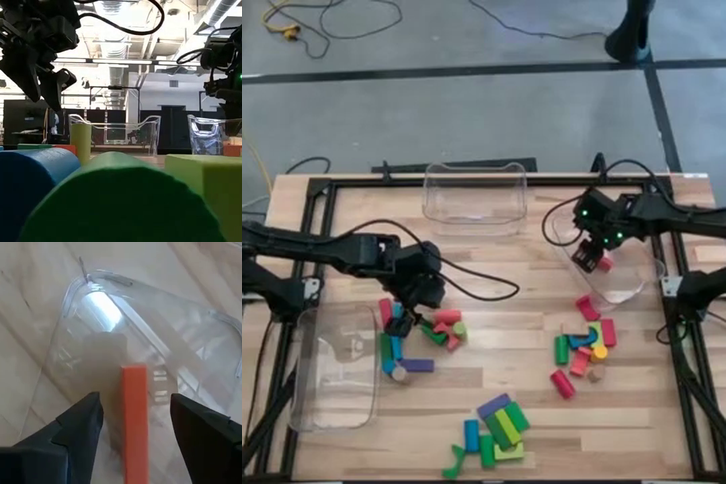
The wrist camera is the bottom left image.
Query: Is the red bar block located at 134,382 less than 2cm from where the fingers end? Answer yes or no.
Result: no
